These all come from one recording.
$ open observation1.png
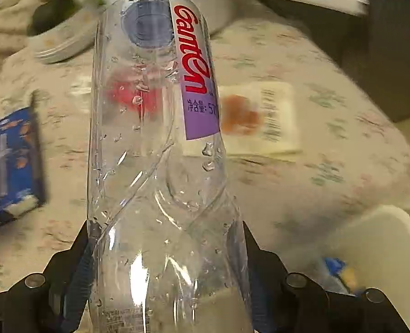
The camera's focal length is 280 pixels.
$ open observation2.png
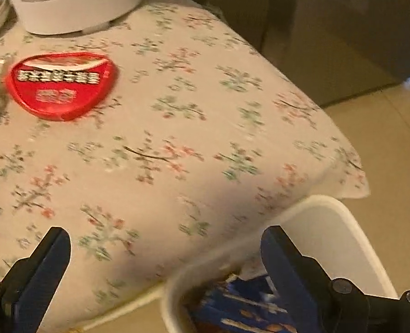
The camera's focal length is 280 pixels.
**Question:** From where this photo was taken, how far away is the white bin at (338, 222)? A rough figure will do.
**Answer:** 292 mm

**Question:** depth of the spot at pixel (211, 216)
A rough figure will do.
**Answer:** 220 mm

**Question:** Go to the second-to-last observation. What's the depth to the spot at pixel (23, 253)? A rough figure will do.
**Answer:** 253 mm

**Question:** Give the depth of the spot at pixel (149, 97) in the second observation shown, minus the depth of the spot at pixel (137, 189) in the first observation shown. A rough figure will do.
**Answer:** 190 mm

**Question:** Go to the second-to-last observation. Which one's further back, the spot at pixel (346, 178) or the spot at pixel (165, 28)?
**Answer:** the spot at pixel (346, 178)

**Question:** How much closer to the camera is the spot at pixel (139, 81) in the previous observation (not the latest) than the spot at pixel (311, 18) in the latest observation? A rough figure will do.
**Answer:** 300 mm

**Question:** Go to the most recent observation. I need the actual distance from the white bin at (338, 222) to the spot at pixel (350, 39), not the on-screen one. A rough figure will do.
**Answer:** 414 mm

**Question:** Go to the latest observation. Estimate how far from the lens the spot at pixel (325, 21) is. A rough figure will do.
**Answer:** 424 mm

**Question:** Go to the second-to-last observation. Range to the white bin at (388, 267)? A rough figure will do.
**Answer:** 256 mm

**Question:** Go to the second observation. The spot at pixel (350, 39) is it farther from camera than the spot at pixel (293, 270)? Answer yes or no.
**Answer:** yes

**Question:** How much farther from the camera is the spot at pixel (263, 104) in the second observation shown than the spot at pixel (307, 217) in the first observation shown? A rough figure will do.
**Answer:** 43 mm

